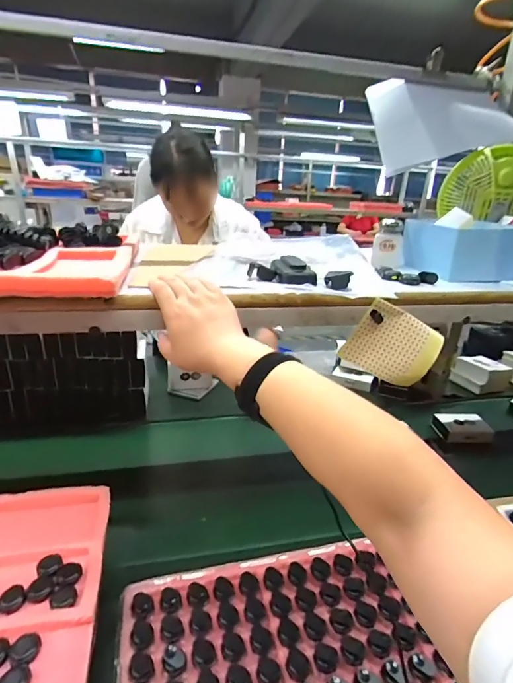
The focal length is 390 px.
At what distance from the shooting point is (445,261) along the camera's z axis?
622 mm

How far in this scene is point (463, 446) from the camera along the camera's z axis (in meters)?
0.998

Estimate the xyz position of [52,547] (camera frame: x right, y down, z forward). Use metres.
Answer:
(-0.283, 0.286, 0.540)

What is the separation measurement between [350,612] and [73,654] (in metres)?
0.353

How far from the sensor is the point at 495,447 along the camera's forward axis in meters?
0.990

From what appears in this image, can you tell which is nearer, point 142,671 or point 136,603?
point 142,671

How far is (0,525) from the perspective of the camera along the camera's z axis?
1.847 feet

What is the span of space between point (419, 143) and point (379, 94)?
13.9 centimetres

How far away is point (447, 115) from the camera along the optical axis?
82.3 cm

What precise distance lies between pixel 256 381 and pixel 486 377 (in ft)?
3.526

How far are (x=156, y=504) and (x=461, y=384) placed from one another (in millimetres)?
978

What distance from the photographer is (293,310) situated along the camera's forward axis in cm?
50.3

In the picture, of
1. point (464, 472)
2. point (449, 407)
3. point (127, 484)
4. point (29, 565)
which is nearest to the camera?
point (29, 565)

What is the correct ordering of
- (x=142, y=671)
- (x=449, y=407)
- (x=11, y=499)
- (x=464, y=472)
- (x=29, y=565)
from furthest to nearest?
1. (x=449, y=407)
2. (x=464, y=472)
3. (x=11, y=499)
4. (x=29, y=565)
5. (x=142, y=671)

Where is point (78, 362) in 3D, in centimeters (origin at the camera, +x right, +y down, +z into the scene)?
(-42.3, 5.1, 92.2)

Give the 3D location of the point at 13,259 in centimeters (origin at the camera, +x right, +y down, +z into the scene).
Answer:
(-30.6, -10.3, 49.0)

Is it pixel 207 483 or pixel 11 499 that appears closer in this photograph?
pixel 11 499

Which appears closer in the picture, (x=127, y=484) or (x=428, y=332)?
(x=428, y=332)

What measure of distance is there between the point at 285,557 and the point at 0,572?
39.1cm

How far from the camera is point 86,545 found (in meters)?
0.543

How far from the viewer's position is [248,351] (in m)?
0.392

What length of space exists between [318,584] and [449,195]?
0.780 metres

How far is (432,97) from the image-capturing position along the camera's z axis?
83.0 centimetres
